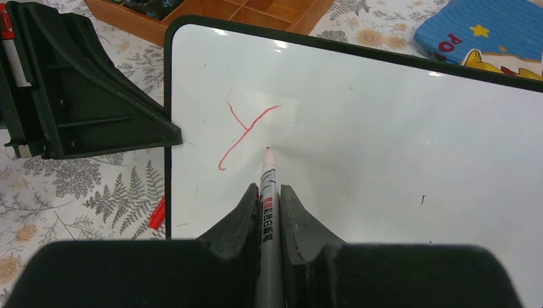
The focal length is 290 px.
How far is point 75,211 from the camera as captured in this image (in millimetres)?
333

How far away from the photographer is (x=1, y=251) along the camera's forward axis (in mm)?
316

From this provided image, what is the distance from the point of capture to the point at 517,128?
0.170 metres

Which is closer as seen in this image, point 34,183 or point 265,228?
point 265,228

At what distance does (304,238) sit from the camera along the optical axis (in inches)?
3.16

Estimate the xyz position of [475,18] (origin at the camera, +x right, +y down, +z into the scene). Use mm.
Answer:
(299, -199, 425)

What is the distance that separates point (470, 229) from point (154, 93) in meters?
0.397

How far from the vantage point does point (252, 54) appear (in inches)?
7.27

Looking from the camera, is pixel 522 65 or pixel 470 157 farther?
pixel 522 65

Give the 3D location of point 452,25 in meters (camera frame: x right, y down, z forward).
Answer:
(0.260, -0.183, 0.415)

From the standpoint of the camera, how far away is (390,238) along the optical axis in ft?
0.715

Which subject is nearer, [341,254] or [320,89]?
[341,254]

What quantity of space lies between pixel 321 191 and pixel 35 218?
0.332 meters

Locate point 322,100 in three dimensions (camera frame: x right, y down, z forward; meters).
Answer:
(0.032, -0.034, 0.187)

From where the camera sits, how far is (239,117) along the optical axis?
0.203m

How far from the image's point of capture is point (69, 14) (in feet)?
0.688

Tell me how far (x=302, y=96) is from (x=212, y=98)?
6.1 centimetres

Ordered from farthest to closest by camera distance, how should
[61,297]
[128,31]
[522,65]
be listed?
[128,31] > [522,65] > [61,297]

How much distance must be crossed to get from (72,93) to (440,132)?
0.245m

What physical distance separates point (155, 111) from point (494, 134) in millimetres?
226

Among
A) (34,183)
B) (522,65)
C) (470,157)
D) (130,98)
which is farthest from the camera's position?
(522,65)

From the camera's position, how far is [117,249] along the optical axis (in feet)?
0.110

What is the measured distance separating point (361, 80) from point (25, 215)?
39.1 centimetres
